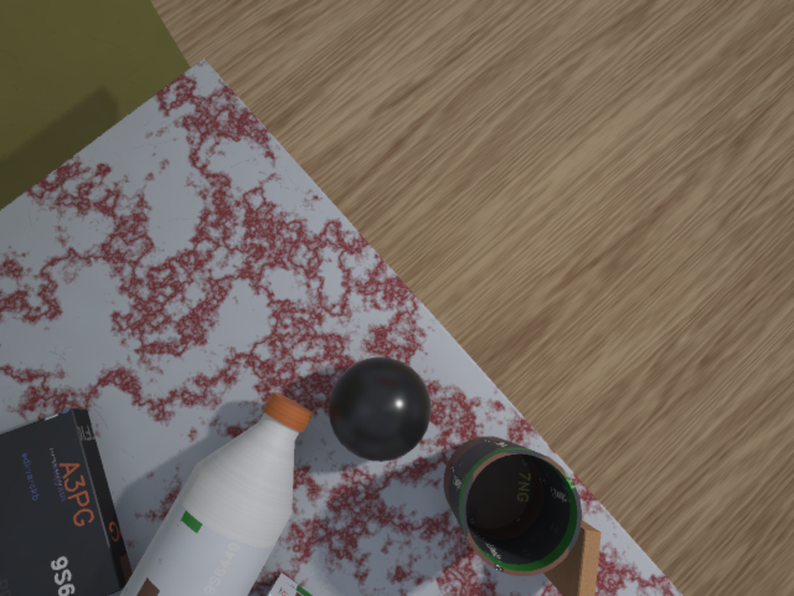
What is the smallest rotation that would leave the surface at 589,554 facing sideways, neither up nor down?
88°
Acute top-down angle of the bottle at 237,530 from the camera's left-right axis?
62°
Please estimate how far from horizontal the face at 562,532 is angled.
90°
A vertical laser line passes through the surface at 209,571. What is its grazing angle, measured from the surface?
73°
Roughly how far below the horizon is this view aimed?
80°
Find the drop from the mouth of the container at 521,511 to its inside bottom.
9.3 cm
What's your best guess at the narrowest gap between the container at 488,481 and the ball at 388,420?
2.7 cm
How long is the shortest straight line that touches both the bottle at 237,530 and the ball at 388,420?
1.0 cm
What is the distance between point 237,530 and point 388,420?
10.7 cm
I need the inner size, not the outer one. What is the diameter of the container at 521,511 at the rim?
5.9 cm
